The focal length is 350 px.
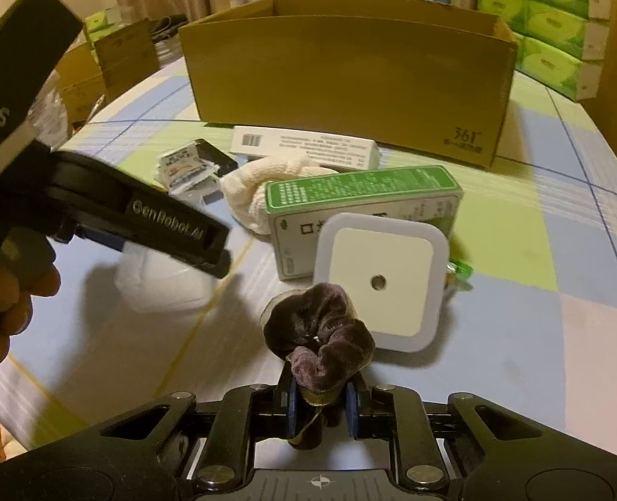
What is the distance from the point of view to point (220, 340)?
0.652 ft

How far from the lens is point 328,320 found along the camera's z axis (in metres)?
0.12

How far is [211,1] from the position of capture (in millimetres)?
1359

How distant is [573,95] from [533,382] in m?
0.56

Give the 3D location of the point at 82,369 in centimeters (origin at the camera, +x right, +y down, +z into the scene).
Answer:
(-14.7, 7.2, 18.7)

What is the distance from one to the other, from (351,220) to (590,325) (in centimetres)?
18.1

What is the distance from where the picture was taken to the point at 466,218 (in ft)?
0.86

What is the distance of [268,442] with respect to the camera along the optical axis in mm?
155

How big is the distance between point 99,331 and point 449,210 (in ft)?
0.79

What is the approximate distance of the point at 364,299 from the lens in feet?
0.56

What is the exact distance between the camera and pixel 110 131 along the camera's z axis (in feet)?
1.46

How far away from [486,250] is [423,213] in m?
0.07

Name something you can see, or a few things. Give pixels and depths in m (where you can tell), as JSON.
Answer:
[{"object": "brown cardboard box", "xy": [350, 82], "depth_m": 0.303}, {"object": "white square night light", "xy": [380, 281], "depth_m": 0.173}, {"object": "dark purple velvet scrunchie", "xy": [321, 338]}]

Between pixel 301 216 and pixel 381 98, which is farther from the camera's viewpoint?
pixel 381 98

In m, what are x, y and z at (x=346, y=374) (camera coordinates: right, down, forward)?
(0.011, 0.035, 0.097)

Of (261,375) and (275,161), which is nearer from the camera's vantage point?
(261,375)

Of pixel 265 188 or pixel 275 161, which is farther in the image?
pixel 275 161

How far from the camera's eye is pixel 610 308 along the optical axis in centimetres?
18.9
